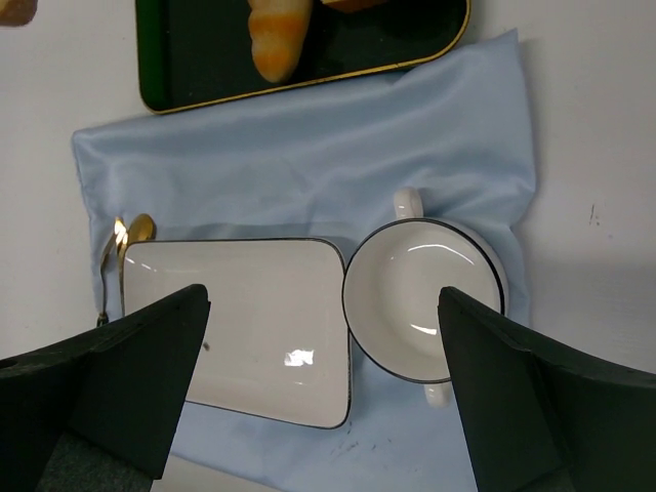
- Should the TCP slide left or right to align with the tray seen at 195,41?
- Left
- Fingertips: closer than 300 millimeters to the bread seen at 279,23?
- Yes
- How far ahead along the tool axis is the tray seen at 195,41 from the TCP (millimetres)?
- 317 millimeters
